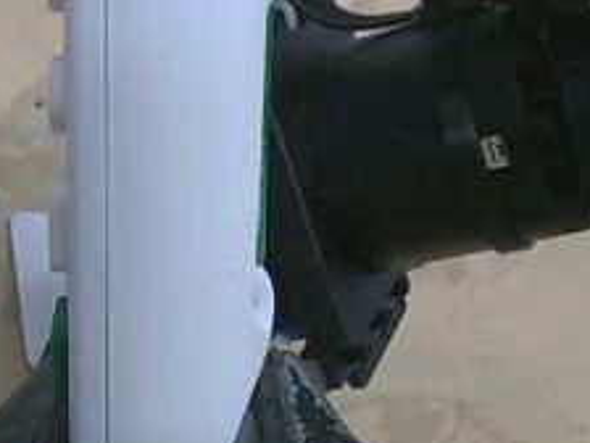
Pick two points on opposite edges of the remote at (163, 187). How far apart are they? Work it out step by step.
True size ≈ 1.8 cm
Opposite edges: (64, 184), (258, 190)
Size in the image = sqrt((258 - 64)^2 + (190 - 184)^2) = 194 px
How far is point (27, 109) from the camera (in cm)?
37.8
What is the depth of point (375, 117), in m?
0.222
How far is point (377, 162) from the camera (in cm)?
22.3
